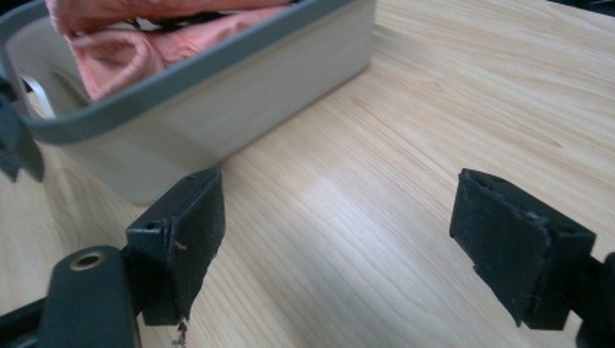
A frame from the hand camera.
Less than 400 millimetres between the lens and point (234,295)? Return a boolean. true
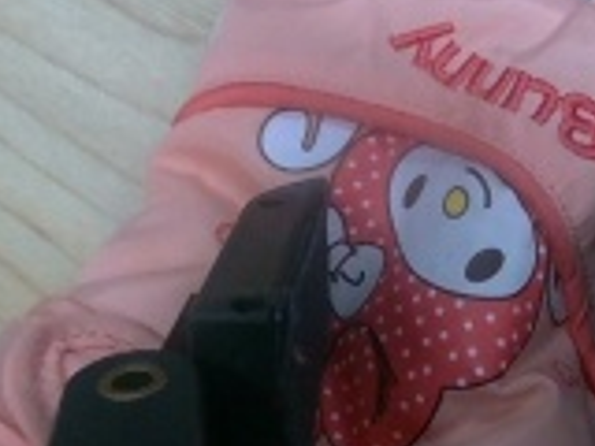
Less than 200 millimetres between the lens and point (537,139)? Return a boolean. true
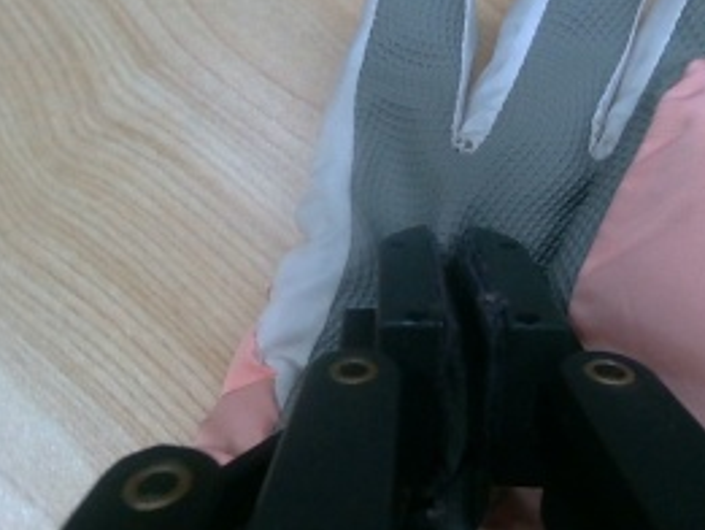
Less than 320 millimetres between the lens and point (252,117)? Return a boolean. true
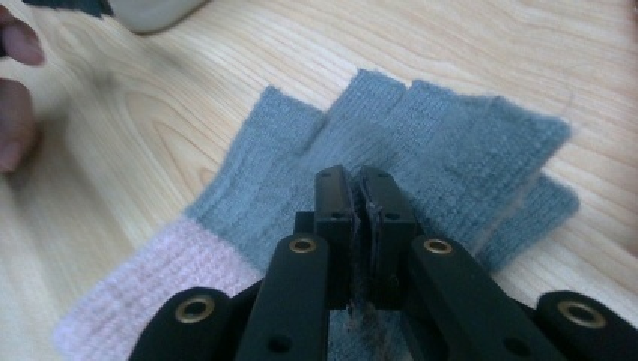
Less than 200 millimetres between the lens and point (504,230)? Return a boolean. true
